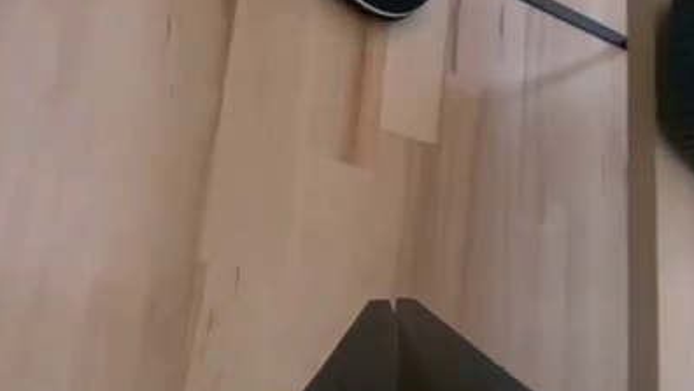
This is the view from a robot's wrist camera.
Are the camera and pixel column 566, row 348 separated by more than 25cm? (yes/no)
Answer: Yes.
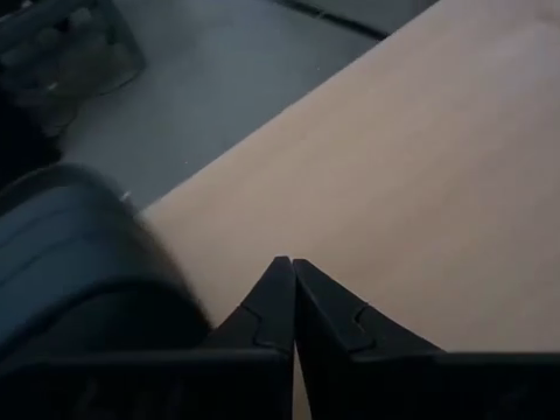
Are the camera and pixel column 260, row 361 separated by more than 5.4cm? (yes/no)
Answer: No.
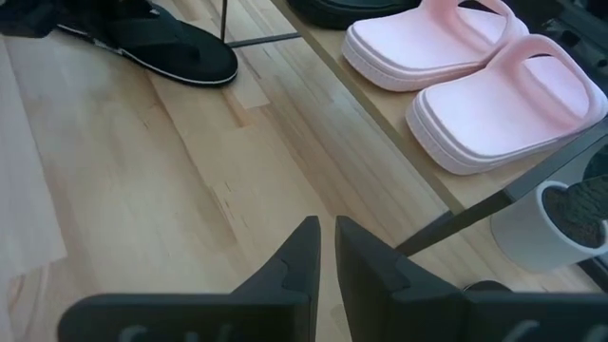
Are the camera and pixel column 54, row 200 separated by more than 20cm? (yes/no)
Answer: Yes.
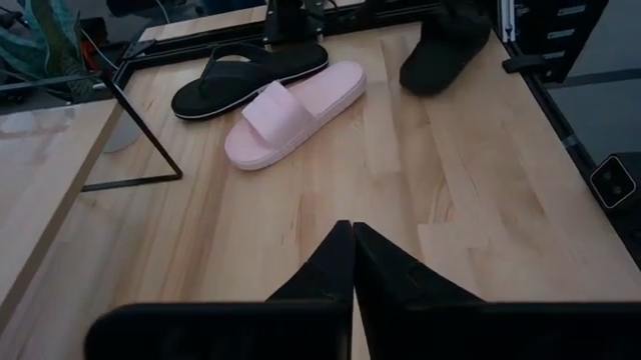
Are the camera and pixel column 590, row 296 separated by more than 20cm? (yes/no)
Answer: Yes.
